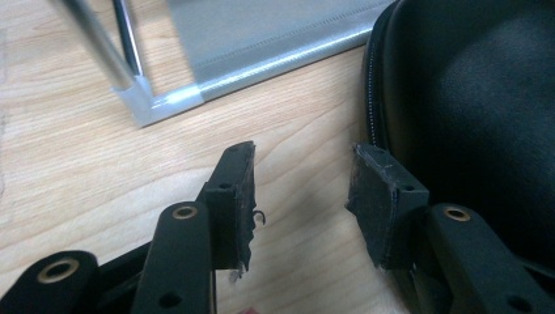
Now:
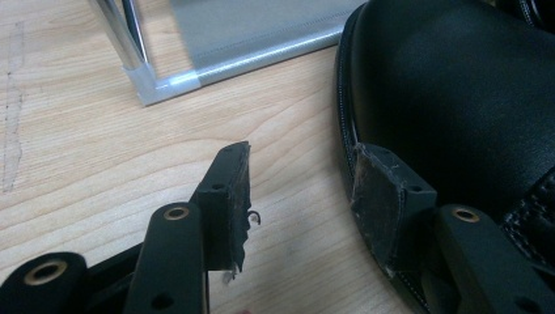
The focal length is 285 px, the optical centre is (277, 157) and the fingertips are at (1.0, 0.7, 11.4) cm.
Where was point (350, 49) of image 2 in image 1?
[381, 50]
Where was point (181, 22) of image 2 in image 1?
[179, 25]
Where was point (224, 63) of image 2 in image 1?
[230, 74]
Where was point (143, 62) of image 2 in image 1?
[135, 79]
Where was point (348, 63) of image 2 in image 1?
[380, 66]
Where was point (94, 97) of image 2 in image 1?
[85, 117]
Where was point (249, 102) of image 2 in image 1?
[260, 120]
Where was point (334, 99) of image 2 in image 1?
[361, 108]
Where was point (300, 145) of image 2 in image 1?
[321, 174]
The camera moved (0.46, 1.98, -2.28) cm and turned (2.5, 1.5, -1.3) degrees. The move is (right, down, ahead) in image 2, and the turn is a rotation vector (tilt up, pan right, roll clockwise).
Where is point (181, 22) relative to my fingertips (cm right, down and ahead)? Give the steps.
Match in image 1: (179, 25)
Lens distortion: small
Corrected for the turn = (179, 25) rotated by (-2.5, -1.5, 1.3) degrees = (175, 36)
Shift in y = 36 - 22 = 14 px
Pixels from centre = 36 - 157 = -121 px
Depth = (focal length × move down - pixels from centre × move ahead) / shift = (285 × 1.98 - (-121) × (-2.28)) / 14 = (564.3 - 275.88) / 14 = 288.42 / 14 = 20.6 cm
Right of the camera = (x - centre x) × depth / focal length = (181 - 277) × 20.6 / 285 = -6.9 cm
Down from the camera = (y - centre y) × depth / focal length = (22 - 157) × 20.6 / 285 = -9.8 cm
From the fingertips = (right, down, depth) - fingertips = (-6.9, -9.8, 20.6) - (1.0, 0.7, 11.4) = (-7.9, -10.5, 9.2) cm
Is that point where the fingertips would close? no
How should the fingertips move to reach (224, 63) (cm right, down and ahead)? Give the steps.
Match in image 1: (230, 74)
Lens distortion: small
Corrected for the turn = (230, 74) rotated by (-2.5, -1.5, 1.3) degrees = (225, 86)
Shift in y = 86 - 63 = 23 px
Pixels from centre = 86 - 157 = -71 px
Depth = (focal length × move down - pixels from centre × move ahead) / shift = (285 × 1.98 - (-71) × (-2.28)) / 23 = (564.3 - 161.88) / 23 = 402.42 / 23 = 17.5 cm
Right of the camera = (x - centre x) × depth / focal length = (224 - 277) × 17.5 / 285 = -3.3 cm
Down from the camera = (y - centre y) × depth / focal length = (63 - 157) × 17.5 / 285 = -5.8 cm
From the fingertips = (right, down, depth) - fingertips = (-3.3, -5.8, 17.5) - (1.0, 0.7, 11.4) = (-4.3, -6.5, 6.1) cm
Is that point where the fingertips would close? no
